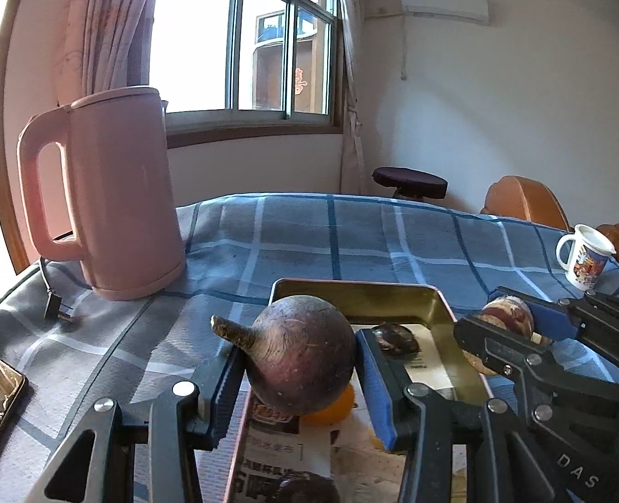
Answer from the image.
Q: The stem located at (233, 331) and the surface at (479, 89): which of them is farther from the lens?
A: The surface at (479, 89), by depth.
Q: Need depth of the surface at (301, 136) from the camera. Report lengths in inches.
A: I'd estimate 72.4 inches.
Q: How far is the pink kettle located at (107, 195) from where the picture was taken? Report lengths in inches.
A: That's 8.9 inches.
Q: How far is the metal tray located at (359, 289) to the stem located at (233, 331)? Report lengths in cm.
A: 16.4 centimetres or so.
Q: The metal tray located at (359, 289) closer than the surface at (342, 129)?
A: yes
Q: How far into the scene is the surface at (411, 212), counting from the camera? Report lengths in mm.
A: It's about 418 millimetres away.
